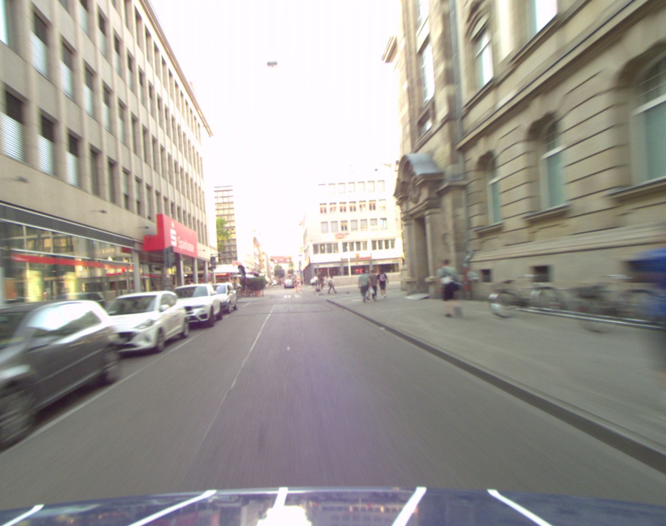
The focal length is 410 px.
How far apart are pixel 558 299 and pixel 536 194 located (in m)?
3.66

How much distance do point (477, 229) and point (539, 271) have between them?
4.43m

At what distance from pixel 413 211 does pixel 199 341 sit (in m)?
13.6

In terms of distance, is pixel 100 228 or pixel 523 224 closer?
pixel 523 224

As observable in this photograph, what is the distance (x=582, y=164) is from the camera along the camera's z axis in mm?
11298

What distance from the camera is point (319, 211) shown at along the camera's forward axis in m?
70.0

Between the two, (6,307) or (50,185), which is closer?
(6,307)

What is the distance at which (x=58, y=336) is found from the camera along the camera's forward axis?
515 centimetres

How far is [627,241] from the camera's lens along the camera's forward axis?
986cm

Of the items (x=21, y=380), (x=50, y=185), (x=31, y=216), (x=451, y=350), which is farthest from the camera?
(x=50, y=185)

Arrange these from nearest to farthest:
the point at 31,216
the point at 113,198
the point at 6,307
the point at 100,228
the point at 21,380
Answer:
the point at 21,380
the point at 6,307
the point at 31,216
the point at 100,228
the point at 113,198

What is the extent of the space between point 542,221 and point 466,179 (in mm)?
5414

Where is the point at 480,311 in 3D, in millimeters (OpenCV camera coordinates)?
(4707, 1639, 14028)

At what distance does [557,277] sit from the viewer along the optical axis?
39.2ft

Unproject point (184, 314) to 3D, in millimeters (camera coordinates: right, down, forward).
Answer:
(-4541, 1548, 11758)

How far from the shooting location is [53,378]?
4.54m

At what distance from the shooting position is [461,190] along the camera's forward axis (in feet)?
58.3

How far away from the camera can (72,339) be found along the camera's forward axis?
560 cm

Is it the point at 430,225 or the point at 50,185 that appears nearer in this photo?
the point at 50,185

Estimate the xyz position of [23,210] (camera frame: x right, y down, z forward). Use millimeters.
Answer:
(-9222, -1561, 11117)

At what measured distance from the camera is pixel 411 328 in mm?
11636

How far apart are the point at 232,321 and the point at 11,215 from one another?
343 inches

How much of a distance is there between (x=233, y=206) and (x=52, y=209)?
186 ft
